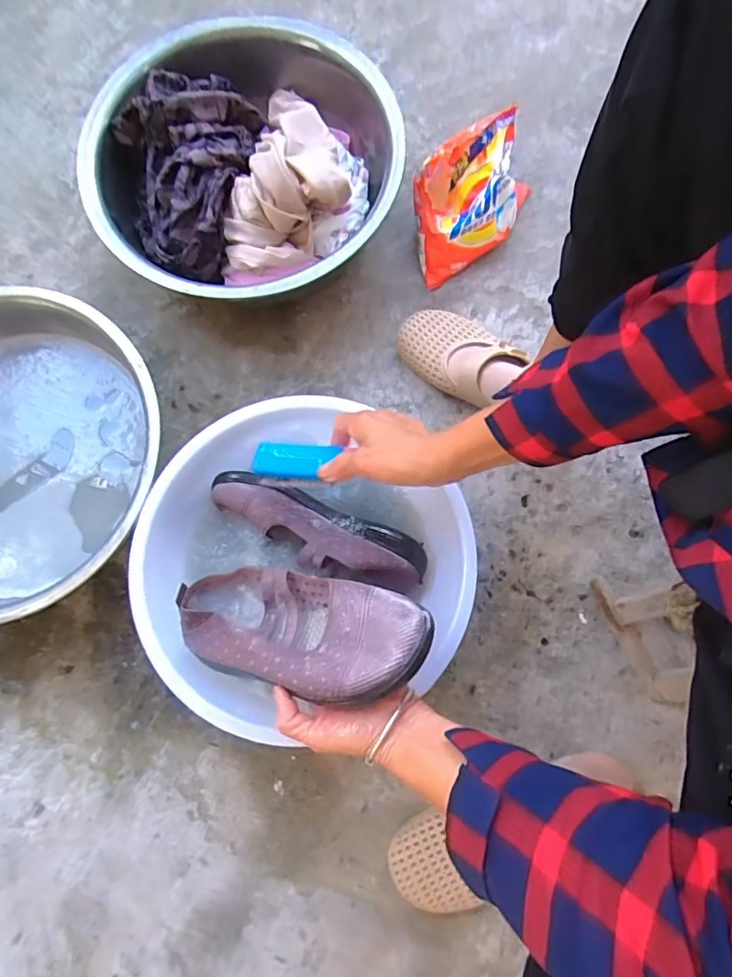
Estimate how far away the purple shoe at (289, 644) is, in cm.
44.3
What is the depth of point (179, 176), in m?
0.613
